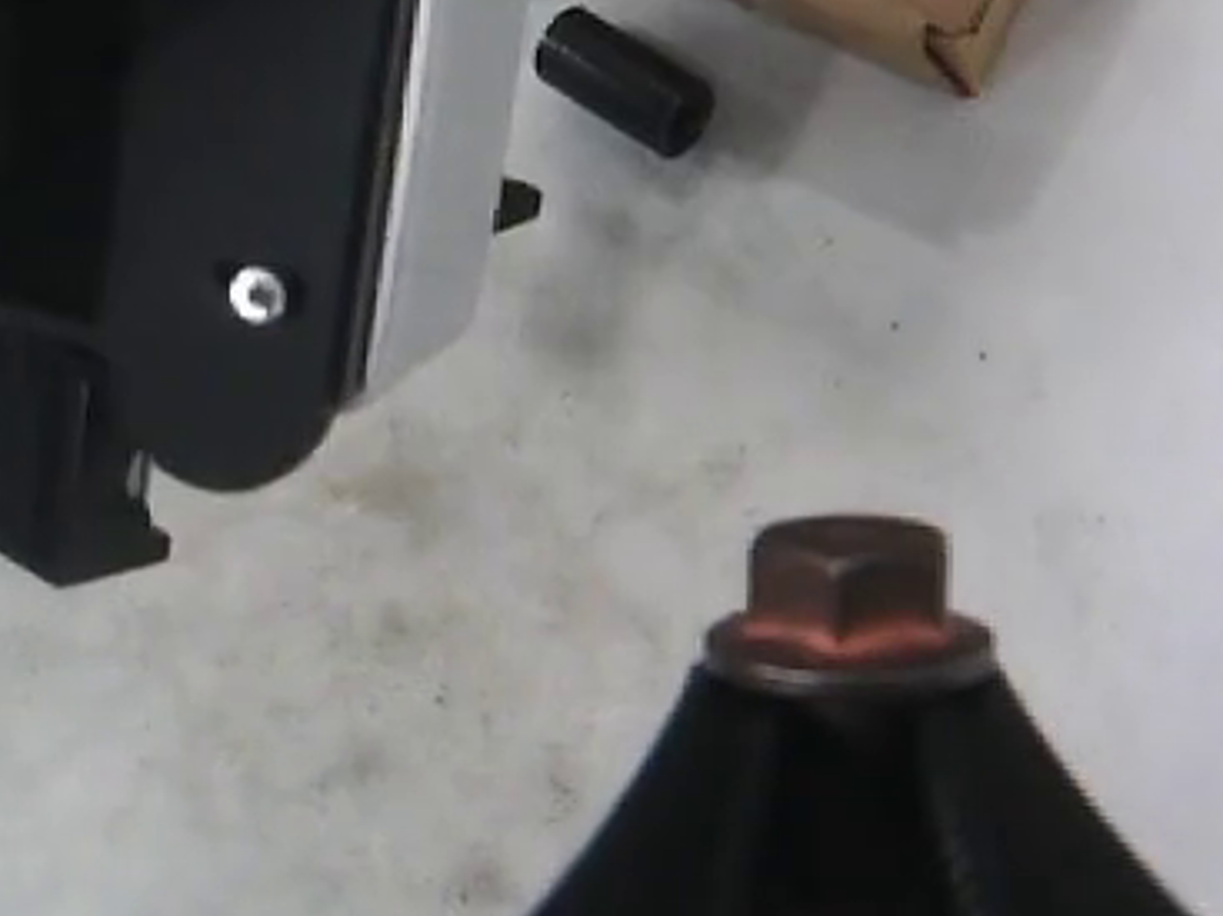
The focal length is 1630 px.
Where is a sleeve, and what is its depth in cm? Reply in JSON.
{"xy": [618, 81], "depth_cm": 32.5}
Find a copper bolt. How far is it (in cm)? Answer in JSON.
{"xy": [848, 611], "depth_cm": 10.6}
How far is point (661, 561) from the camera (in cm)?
32.3
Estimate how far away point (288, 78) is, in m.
0.161
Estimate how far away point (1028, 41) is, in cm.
32.3
